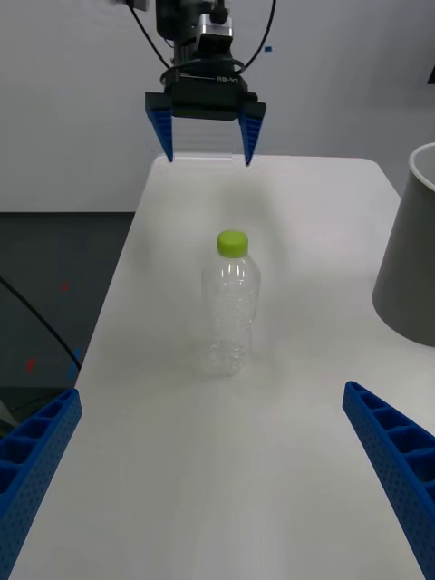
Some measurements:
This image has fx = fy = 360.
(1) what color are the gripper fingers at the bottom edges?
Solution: they're blue.
(2) Depth-wise, the surface at x=339, y=92 or the surface at x=337, y=396: which comes first? Answer in a sentence.
Solution: Looking at the surface at x=339, y=92 and the surface at x=337, y=396, the camera sits closer to the surface at x=337, y=396.
(3) Of the two, the bottle located at x=230, y=308 and the surface at x=28, y=512, which is closest to the camera? Answer in a sentence.
Solution: Of the bottle located at x=230, y=308 and the surface at x=28, y=512, the lower depth value goes to the surface at x=28, y=512.
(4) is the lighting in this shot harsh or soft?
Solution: it's fairly soft and even, with only faint shadows on the table.
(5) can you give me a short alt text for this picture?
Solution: a clear bottle stands on a white table between gripper fingers, with another robot gripper at the far end.
